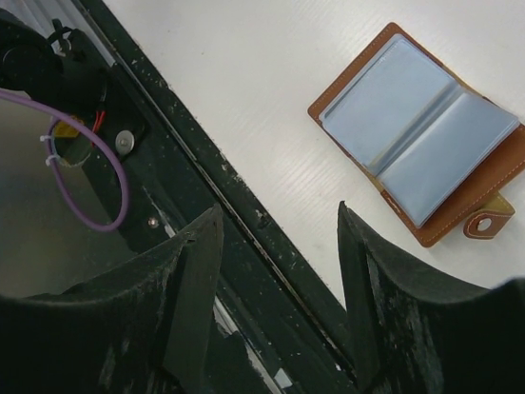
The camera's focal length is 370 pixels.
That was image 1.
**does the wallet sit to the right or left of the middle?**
Right.

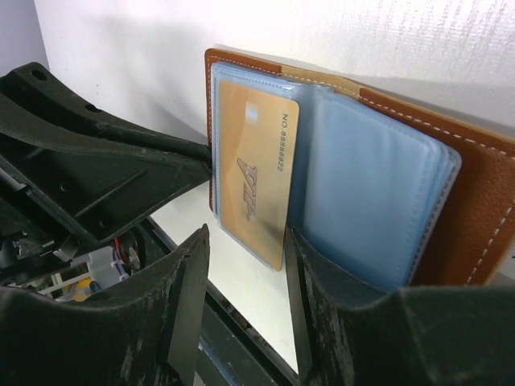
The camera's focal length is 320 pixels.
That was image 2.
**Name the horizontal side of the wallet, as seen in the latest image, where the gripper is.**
Left.

